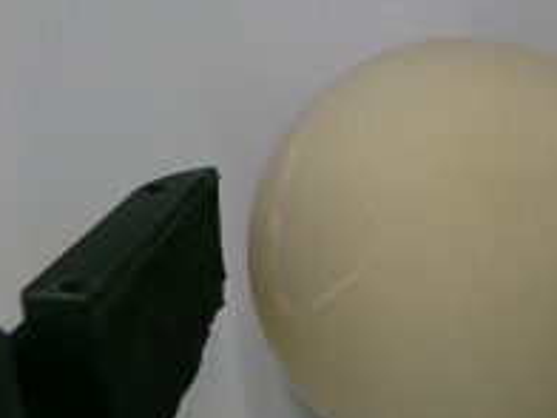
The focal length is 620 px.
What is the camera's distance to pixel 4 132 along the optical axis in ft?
0.480

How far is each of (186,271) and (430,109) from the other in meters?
0.041

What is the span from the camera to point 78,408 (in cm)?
7.2

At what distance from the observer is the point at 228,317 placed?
0.127 m

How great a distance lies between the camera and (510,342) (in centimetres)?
8.0

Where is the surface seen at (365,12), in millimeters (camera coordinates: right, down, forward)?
(19, -43, 131)

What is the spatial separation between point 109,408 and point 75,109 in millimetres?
87

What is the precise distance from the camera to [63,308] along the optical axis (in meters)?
0.070

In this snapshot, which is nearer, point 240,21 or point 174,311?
point 174,311

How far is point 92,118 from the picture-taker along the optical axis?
142 millimetres

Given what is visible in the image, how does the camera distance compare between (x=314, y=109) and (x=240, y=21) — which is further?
(x=240, y=21)

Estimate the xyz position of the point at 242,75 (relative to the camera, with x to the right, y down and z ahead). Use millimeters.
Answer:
(-7, -29, 135)

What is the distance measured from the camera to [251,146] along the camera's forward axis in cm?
13.2

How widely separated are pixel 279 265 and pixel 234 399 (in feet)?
0.143

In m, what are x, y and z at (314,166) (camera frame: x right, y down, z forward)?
(0.006, -0.006, 0.093)

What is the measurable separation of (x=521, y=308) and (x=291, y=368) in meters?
0.034

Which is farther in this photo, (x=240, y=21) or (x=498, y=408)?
(x=240, y=21)

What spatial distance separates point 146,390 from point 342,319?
0.026 metres

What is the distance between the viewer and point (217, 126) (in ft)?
0.442

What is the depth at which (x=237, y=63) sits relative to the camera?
0.446 ft
